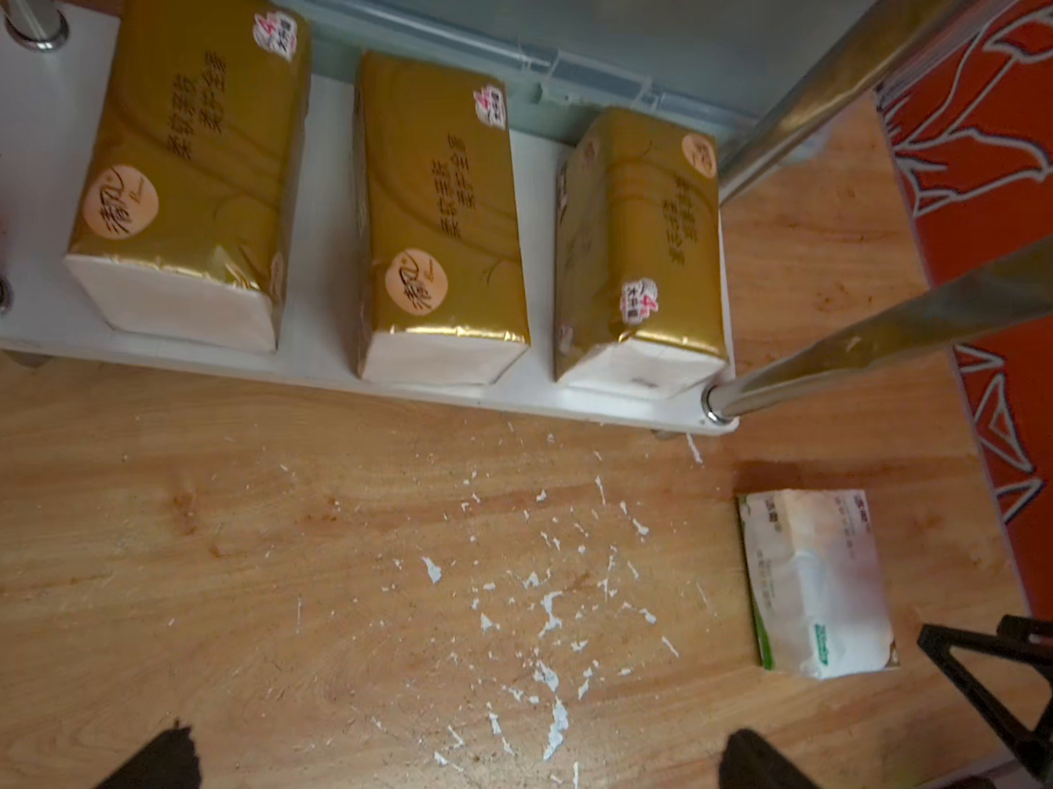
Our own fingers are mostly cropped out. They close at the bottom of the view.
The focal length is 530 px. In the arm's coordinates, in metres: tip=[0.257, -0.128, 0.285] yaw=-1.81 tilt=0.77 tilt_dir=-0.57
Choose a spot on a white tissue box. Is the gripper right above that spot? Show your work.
White tissue box: at (811, 547)
Spot straight below the gripper: (324, 643)
Error right in the picture ≈ 0.358 m
Error up in the picture ≈ 0.063 m
Picture right, in the arm's axes = (cos(yaw), sin(yaw)) = (cos(-1.81), sin(-1.81)) = (-0.237, -0.972)
Picture up, in the arm's axes = (-sin(yaw), cos(yaw)) = (0.972, -0.237)
Move = error right * picture right + error up * picture up = 0.358 * (-0.237, -0.972) + 0.063 * (0.972, -0.237) = (-0.024, -0.363) m
Target = tip + move = (0.257, -0.128) + (-0.024, -0.363) = (0.233, -0.491) m
Distance to move = sqrt((-0.024)^2 + (-0.363)^2) = 0.364 m
Lined up (within 0.02 m)? 0.364 >= 0.02, so no
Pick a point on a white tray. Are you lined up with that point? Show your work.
White tray: at (27, 148)
Spot straight below the gripper: (324, 643)
Error right in the picture ≈ -0.180 m
Error up in the picture ≈ 0.248 m
Picture right, in the arm's axes = (cos(yaw), sin(yaw)) = (cos(-1.81), sin(-1.81)) = (-0.237, -0.972)
Picture up, in the arm's axes = (-sin(yaw), cos(yaw)) = (0.972, -0.237)
Move = error right * picture right + error up * picture up = -0.180 * (-0.237, -0.972) + 0.248 * (0.972, -0.237) = (0.284, 0.116) m
Target = tip + move = (0.257, -0.128) + (0.284, 0.116) = (0.541, -0.012) m
Distance to move = sqrt(0.284^2 + 0.116^2) = 0.307 m
Lined up (within 0.02 m)? 0.307 >= 0.02, so no
